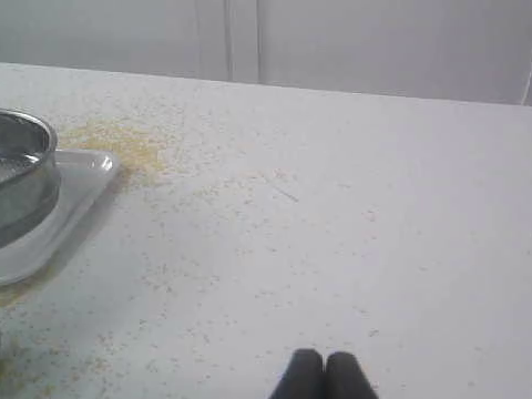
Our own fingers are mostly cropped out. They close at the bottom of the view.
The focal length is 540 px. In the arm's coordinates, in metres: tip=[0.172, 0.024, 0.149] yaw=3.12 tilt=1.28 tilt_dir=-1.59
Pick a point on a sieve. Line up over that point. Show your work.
Sieve: at (10, 178)
Spot straight below the gripper: below the image
Error right in the image ≈ -0.219 m
Error up in the image ≈ 0.262 m
Image right, in the arm's axes = (cos(yaw), sin(yaw)) = (cos(3.12), sin(3.12)) = (-1.000, 0.022)
Image up, in the arm's axes = (-sin(yaw), cos(yaw)) = (-0.022, -1.000)
Move = error right × image right + error up × image up = -0.219 × (-1.000, 0.022) + 0.262 × (-0.022, -1.000) = (0.213, -0.267) m
Goal = tip + move = (0.172, 0.024) + (0.213, -0.267) = (0.385, -0.243) m
Distance to move = √(0.213² + (-0.267)²) = 0.342 m
Lined up before the move (within 0.02 m)? 0.342 ≥ 0.02, so no
